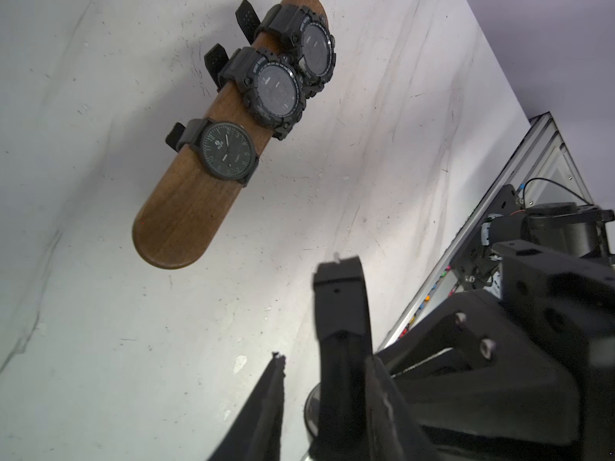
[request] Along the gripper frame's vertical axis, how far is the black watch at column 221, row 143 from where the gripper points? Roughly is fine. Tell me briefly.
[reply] It's 50 mm up in the gripper's frame.
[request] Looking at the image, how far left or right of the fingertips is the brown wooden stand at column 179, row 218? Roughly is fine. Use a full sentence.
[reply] The TCP must translate sideways to align with the brown wooden stand, by 105 mm left.
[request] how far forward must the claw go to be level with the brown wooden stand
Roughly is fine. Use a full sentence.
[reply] Along the tool axis, the brown wooden stand sits beyond the tool tip by 106 mm.
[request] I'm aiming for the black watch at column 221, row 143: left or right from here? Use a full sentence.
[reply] To reach the black watch at column 221, row 143, the hand has to go left.
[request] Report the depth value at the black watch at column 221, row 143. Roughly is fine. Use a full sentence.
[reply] The black watch at column 221, row 143 sits 194 mm from the camera.
